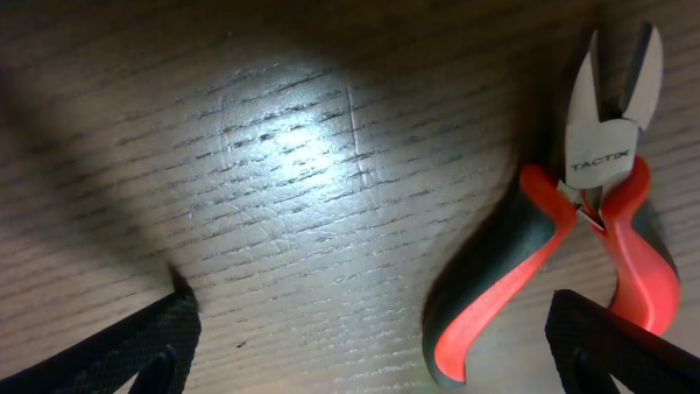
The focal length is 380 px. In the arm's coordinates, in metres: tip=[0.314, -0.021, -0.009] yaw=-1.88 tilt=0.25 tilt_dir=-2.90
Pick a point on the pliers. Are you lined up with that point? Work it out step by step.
Pliers: at (601, 188)
Where the gripper would land: (364, 292)
Offset right in the picture ≈ 0.046 m
Offset up in the picture ≈ 0.039 m
Picture right, in the arm's axes = (cos(yaw), sin(yaw)) = (cos(-1.88), sin(-1.88)) = (-0.304, -0.953)
Picture up, in the arm's axes = (-sin(yaw), cos(yaw)) = (0.953, -0.304)
Move = offset right × picture right + offset up × picture up = 0.046 × (-0.304, -0.953) + 0.039 × (0.953, -0.304) = (0.023, -0.056) m
Goal = tip + move = (0.314, -0.021) + (0.023, -0.056) = (0.337, -0.077) m
Distance to move = √(0.023² + (-0.056)²) = 0.061 m
Lined up (within 0.02 m)? 0.061 ≥ 0.02, so no
